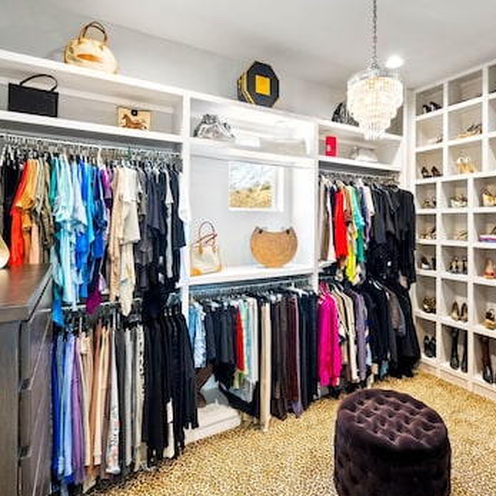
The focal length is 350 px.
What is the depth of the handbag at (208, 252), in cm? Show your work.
Edges: (202, 222), (211, 274)
True size ≈ 37.8 cm
Size in the image = √((211 - 202)² + (274 - 222)²) = 53 px
Distance from the camera = focal length × true size / size in the image = 350 × 37.8 / 53 = 249.6 cm
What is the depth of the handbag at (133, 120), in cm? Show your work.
Edges: (116, 116), (150, 120)
True size ≈ 22.4 cm
Size in the image = √((150 - 116)² + (120 - 116)²) = 34 px
Distance from the camera = focal length × true size / size in the image = 350 × 22.4 / 34 = 230.6 cm
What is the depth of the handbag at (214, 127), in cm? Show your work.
Edges: (193, 130), (234, 136)
True size ≈ 29.0 cm
Size in the image = √((234 - 193)² + (136 - 130)²) = 41 px
Distance from the camera = focal length × true size / size in the image = 350 × 29.0 / 41 = 247.6 cm
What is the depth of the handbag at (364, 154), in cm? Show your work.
Edges: (351, 154), (378, 158)
True size ≈ 26.0 cm
Size in the image = √((378 - 351)² + (158 - 154)²) = 27 px
Distance from the camera = focal length × true size / size in the image = 350 × 26.0 / 27 = 337.0 cm
